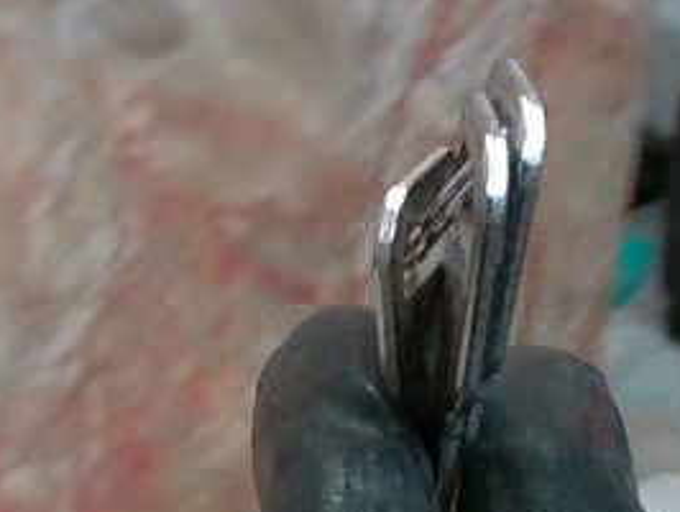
distance from camera to pixel (157, 113) (inches)? Digits only. 28.6
How far does the camera sit from the metal key located at (458, 259) (inches)? Digits only. 3.0
Okay, pixel (474, 321) versus pixel (558, 318): which one's closer to the camera? pixel (474, 321)
From the camera, how far is pixel (3, 226) (inches)? Digits only. 26.6
Please report the distance between the lens and pixel (543, 354). Give it in inches. Digits only. 3.5
Work out how far pixel (134, 236) is from the camera's viewpoint. Give it in inches. Digits only. 29.1
Estimate the distance between the camera and pixel (62, 80). Give it in inches. Digits only. 26.6
